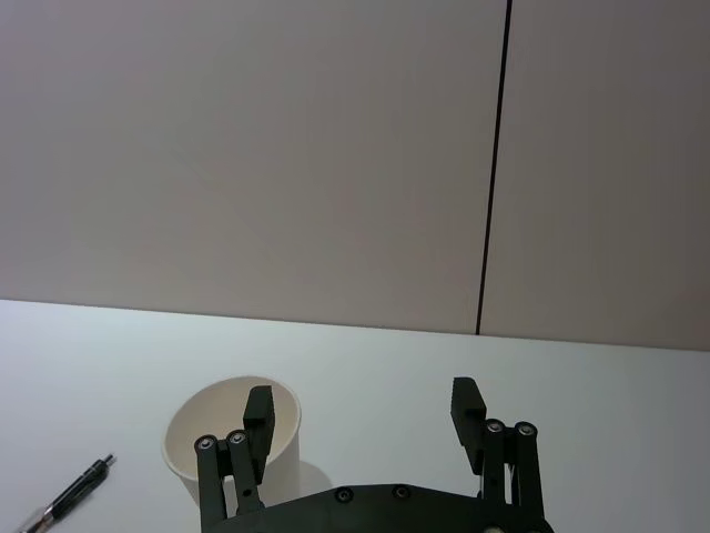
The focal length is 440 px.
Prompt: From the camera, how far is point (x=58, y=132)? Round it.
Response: 0.49 metres

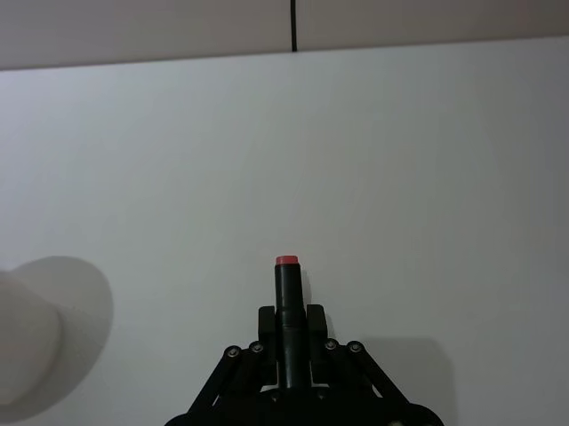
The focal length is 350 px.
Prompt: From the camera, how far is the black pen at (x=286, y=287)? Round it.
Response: 0.17 metres

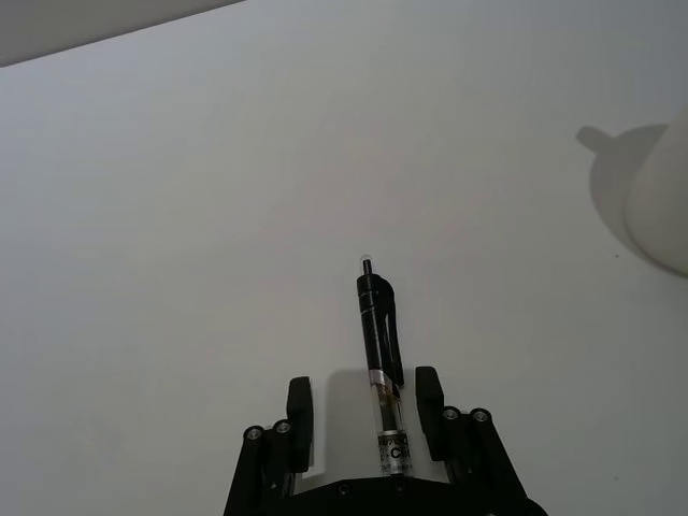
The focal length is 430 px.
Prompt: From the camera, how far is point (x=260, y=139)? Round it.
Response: 0.23 metres

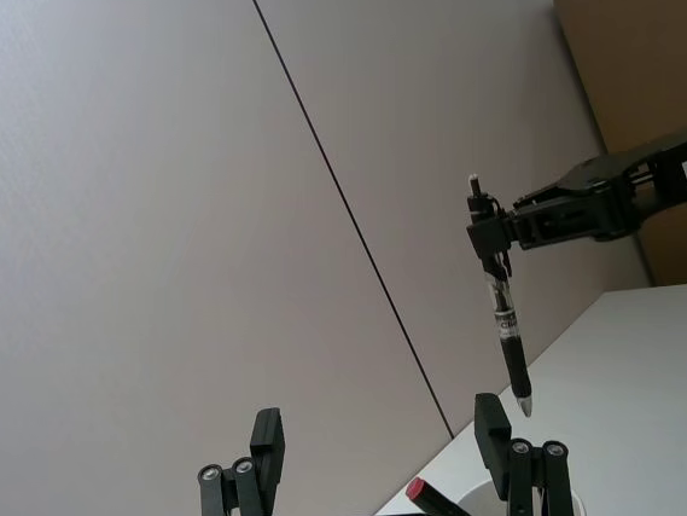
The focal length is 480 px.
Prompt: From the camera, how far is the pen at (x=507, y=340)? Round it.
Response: 0.26 metres

